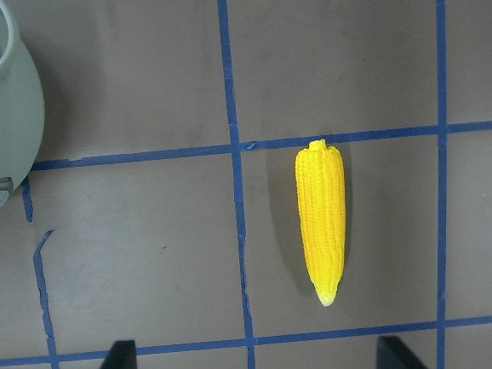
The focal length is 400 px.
The true width of the whole corn cob is 1.8 in.
The longest side of the whole corn cob is approximately 7.4 in.
The distance from the camera to the whole corn cob is 16.1 in.
